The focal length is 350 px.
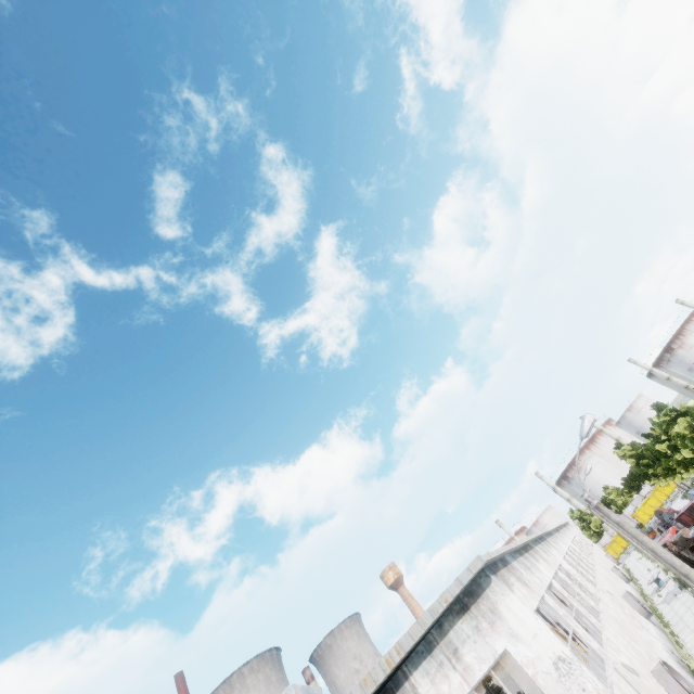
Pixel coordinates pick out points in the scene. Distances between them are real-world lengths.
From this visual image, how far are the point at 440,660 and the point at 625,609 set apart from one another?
72.9 ft

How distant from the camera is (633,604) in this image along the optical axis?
28062 mm

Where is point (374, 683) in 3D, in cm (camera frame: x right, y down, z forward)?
(101, 1226, 1263)

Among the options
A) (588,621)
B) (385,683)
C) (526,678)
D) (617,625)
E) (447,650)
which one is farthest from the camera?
(617,625)

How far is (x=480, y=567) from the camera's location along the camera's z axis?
12414mm

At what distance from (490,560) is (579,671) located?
353 centimetres

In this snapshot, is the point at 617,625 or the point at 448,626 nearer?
the point at 448,626

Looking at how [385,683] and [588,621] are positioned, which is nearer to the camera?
[385,683]

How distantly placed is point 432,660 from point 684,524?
1460 inches

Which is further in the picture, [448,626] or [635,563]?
[635,563]

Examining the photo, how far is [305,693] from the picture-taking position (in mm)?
6535

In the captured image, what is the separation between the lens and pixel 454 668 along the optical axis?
39.6ft

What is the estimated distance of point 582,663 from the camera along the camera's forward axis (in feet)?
38.7

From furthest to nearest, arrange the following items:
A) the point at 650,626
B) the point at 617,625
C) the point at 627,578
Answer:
1. the point at 627,578
2. the point at 650,626
3. the point at 617,625

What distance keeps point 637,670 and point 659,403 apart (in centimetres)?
2980

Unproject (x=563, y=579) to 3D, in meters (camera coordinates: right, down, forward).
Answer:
(13.10, 14.09, 21.02)

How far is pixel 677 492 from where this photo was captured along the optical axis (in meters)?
67.2

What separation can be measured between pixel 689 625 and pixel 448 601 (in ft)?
93.0

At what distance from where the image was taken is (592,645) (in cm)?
1377

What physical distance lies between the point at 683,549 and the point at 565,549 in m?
9.44

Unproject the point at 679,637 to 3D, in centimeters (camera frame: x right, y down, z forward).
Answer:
(2456, 2143, 2564)

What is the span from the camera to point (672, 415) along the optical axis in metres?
34.5

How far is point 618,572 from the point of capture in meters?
41.9
